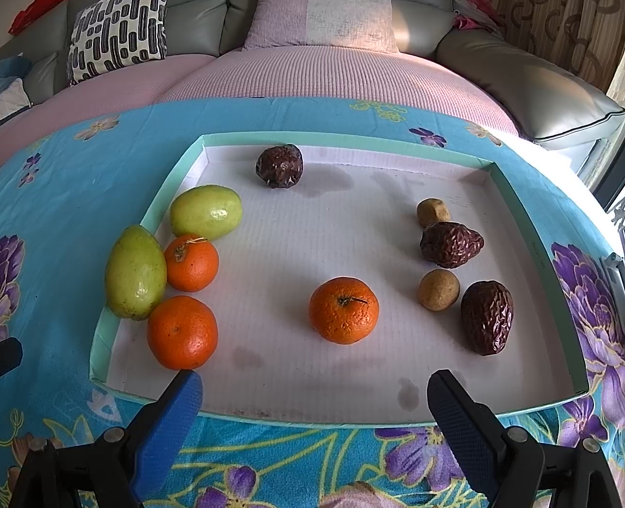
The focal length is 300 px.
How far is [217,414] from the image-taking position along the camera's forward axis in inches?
4.89

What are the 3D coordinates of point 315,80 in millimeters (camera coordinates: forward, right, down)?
(453, 5, -301)

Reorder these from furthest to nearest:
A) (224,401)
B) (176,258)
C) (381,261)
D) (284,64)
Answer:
(284,64) > (381,261) > (176,258) > (224,401)

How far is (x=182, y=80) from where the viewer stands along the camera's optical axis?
0.511 meters

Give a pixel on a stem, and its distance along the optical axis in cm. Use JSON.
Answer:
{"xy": [180, 253], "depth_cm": 15.9}

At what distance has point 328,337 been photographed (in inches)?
5.75

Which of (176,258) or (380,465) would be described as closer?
(380,465)

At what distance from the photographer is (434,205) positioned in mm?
207

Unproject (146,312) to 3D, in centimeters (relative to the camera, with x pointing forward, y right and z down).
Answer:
(13.6, -8.7, 2.8)

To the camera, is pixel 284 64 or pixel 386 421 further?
pixel 284 64

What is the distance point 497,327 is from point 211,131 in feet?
1.110

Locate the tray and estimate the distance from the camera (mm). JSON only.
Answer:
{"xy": [104, 345], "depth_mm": 129}

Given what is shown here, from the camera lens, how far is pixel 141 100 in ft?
1.613

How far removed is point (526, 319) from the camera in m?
0.171

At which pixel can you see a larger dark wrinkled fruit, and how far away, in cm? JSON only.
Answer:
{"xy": [487, 318], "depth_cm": 14.4}

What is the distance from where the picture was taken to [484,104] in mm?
472

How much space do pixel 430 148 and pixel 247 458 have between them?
281mm

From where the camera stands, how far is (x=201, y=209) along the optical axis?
0.586ft

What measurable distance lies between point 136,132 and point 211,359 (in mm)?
343

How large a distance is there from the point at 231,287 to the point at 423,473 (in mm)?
154
